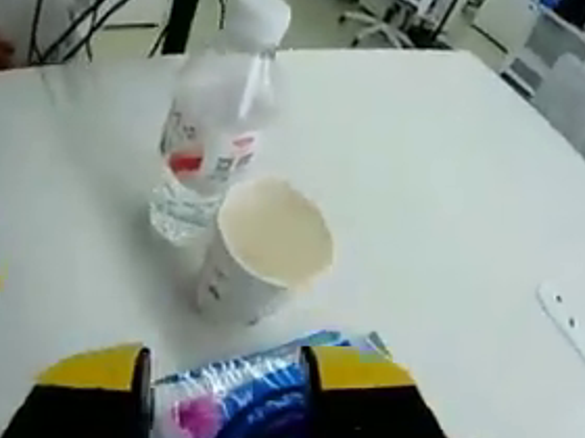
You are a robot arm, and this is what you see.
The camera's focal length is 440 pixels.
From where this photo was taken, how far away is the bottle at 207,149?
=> 23.6 cm
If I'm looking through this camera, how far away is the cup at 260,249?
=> 22.9 cm
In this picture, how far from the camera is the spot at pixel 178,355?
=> 25.2 cm
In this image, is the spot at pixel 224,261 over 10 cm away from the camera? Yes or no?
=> yes
